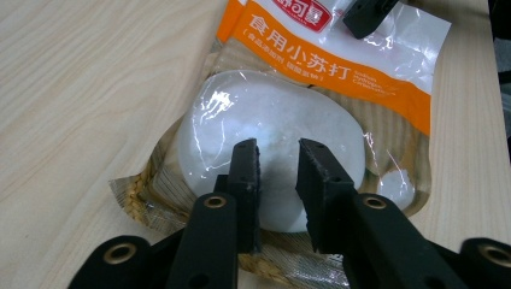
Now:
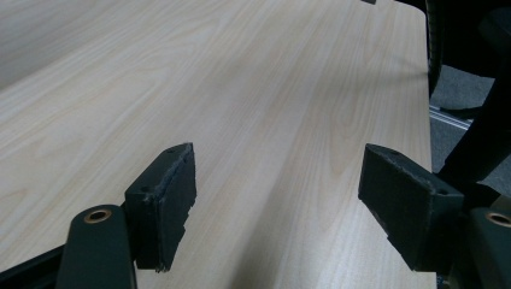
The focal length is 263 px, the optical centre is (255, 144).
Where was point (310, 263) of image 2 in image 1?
out of view
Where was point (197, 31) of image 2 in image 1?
[185, 36]
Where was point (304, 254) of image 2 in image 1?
out of view
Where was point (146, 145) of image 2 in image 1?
hidden
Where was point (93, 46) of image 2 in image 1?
[30, 72]
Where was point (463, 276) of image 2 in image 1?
on the gripper
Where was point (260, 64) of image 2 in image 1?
hidden
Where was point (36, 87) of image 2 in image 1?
out of view
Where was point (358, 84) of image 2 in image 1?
hidden
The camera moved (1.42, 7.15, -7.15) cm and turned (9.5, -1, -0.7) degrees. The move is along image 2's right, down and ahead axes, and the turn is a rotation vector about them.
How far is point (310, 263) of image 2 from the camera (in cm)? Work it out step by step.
In image 1: out of view, so can't triangulate
Depth by eye: about 14.7 cm
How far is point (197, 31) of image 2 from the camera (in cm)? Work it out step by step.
In image 1: (185, 36)
Lens distortion: small
Without the rotation = (185, 36) rotated by (-9.5, 1, 0.7) degrees = (194, 84)
Disparity in y = 84 - 31 = 53 px
Pixels from centre = 84 - 144 = -60 px
Depth = (focal length * move down - pixels from centre * move ahead) / disparity = (263 * 7.15 - (-60) * (-7.15)) / 53 = (1880.45 - 429) / 53 = 1451.45 / 53 = 27.4 cm
